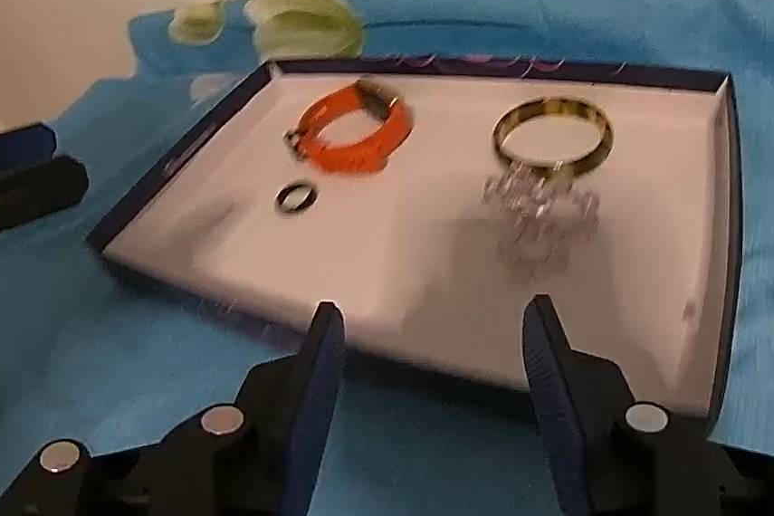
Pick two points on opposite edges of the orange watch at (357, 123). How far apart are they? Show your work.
Physical size: about 6.0 cm
Opposite edges: (320, 170), (385, 89)
Apparent size = sqrt((385 - 320)^2 + (170 - 89)^2) = 104 px
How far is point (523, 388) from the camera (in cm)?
15.1
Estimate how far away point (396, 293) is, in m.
0.229
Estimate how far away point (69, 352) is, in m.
0.236
